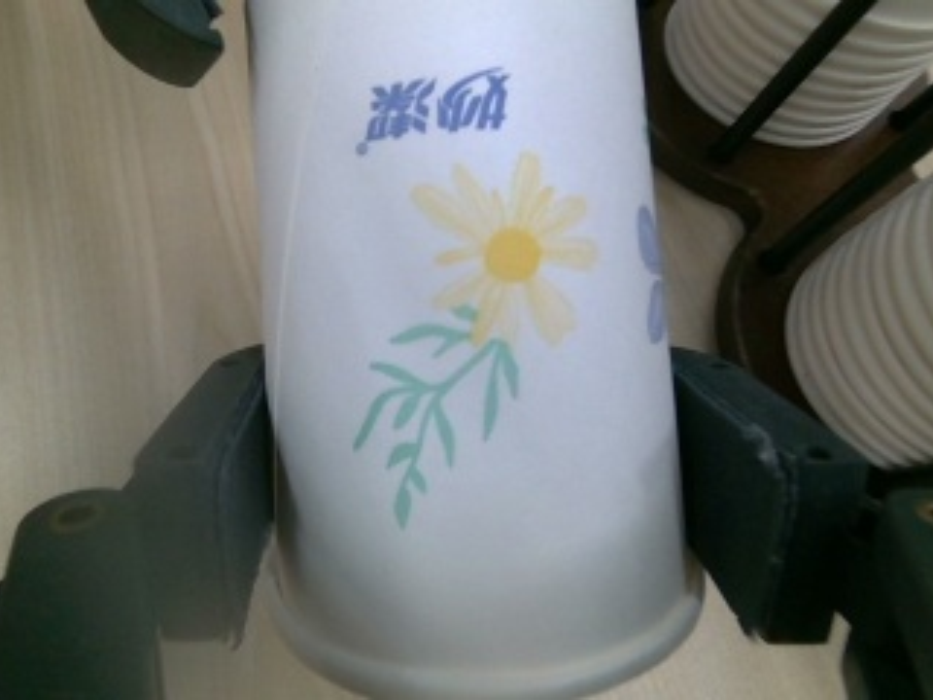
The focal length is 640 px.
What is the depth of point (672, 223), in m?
0.196
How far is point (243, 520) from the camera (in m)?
0.067
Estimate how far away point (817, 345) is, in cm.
15.9
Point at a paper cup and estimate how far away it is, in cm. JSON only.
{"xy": [485, 573], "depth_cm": 5.8}
